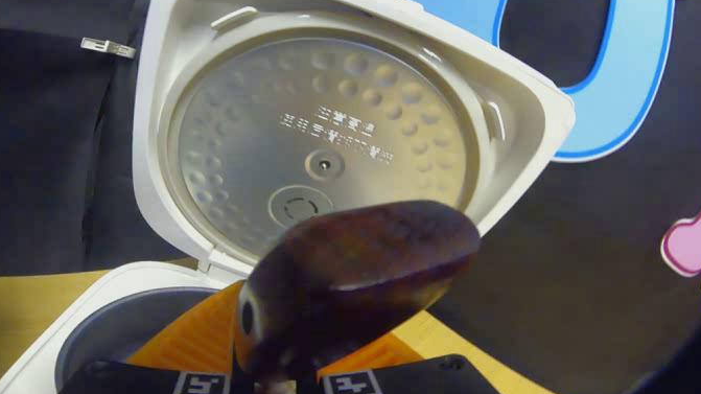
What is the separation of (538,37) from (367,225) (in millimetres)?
304

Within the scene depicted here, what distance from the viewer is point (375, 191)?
0.20 meters

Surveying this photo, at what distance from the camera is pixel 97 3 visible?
1.089 feet

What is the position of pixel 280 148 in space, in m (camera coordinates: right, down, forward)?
(-0.038, -0.030, 0.180)

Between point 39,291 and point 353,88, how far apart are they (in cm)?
39.2

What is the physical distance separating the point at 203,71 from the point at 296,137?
63 mm

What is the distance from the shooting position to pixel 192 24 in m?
0.12

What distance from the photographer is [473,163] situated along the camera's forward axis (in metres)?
0.18

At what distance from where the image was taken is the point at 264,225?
22.1cm

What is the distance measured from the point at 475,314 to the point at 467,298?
3.5cm

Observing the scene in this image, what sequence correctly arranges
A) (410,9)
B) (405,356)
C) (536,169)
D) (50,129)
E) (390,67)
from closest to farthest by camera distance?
(405,356) → (410,9) → (390,67) → (536,169) → (50,129)

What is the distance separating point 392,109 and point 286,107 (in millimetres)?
53

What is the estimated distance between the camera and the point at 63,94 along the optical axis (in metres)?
0.36

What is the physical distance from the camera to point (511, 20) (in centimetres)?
25.7

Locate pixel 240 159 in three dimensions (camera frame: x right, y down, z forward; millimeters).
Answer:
(-63, -24, 186)

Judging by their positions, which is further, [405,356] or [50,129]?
[50,129]

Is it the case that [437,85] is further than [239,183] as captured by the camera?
No

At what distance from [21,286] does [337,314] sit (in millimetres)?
401

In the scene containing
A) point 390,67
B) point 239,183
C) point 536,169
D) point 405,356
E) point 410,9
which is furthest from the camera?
point 239,183

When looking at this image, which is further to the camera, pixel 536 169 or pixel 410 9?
pixel 536 169

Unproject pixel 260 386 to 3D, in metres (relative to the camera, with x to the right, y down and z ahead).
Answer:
(-0.019, 0.058, 0.075)

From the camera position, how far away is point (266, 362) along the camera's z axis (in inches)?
2.94

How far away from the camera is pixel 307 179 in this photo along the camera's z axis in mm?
193
